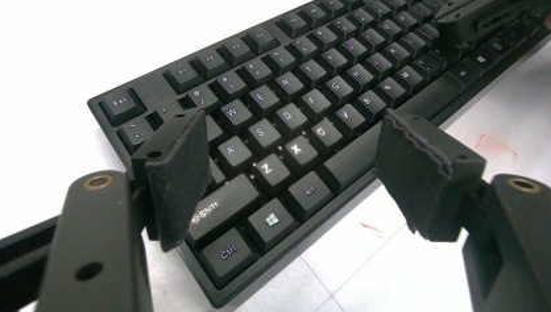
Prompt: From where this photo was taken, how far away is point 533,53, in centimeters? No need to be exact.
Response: 24 centimeters.

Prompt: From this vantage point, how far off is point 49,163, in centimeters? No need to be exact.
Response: 15 centimeters.

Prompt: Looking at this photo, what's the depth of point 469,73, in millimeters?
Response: 193 millimeters.

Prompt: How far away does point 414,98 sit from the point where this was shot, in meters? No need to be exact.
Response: 0.18 meters.

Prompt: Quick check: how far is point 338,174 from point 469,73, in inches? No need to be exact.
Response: 5 inches.

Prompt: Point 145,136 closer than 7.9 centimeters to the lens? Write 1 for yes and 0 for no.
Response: 0

